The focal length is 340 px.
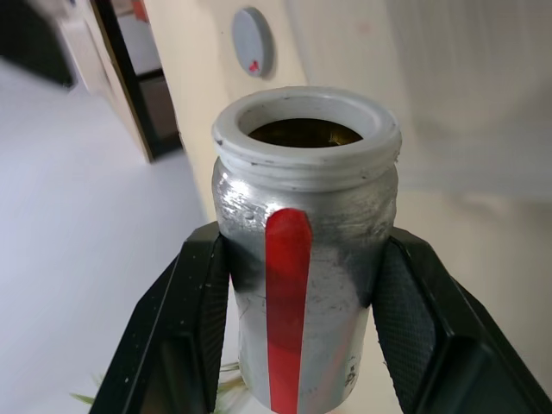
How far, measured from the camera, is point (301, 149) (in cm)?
6.3

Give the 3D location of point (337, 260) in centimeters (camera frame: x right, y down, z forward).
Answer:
(1.3, 1.1, 7.0)

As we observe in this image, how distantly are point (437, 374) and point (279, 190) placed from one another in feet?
0.147

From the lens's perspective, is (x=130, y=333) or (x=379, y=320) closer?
(x=130, y=333)

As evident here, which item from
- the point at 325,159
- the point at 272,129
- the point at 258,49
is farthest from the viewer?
the point at 258,49

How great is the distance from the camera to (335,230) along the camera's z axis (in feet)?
0.217

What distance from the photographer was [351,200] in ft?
0.213

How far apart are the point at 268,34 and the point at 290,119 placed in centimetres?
19.6

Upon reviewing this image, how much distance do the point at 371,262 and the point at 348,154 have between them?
1.09 inches

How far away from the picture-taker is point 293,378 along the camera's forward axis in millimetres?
93

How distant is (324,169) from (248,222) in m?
0.020

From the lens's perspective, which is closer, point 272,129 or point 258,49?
point 272,129

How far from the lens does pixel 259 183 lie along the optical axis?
65mm

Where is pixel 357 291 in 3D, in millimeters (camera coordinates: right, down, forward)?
(19, 19, 78)

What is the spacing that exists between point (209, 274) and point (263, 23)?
226 millimetres

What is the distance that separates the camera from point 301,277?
7.2cm

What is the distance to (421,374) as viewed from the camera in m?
0.063

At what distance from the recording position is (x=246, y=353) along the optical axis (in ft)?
0.336

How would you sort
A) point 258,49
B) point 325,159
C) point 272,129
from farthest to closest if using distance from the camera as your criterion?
point 258,49 → point 272,129 → point 325,159

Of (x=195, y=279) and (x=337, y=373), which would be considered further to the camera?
(x=337, y=373)

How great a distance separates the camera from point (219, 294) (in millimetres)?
76

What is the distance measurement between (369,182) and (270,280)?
0.030 m

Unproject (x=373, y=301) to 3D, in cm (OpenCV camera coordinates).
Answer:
(2.6, 2.5, 9.0)
